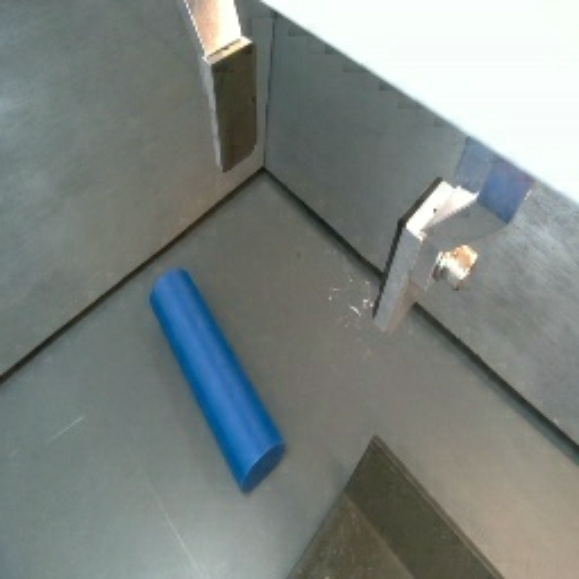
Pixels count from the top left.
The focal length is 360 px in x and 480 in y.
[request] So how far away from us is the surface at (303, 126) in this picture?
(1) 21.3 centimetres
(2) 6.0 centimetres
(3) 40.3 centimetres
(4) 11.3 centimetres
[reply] 3
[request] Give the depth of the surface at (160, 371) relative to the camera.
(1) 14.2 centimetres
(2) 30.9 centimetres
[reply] 2
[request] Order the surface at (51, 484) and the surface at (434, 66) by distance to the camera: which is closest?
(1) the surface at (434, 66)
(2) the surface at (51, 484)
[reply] 1
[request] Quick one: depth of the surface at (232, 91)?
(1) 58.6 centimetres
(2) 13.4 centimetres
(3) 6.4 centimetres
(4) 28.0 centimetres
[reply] 2
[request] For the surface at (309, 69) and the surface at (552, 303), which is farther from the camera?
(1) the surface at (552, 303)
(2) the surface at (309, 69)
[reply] 2
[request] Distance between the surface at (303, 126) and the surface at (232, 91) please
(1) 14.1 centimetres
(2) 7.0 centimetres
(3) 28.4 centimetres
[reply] 3
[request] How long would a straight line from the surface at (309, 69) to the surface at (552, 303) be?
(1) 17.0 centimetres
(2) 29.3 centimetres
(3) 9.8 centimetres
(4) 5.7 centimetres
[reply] 2
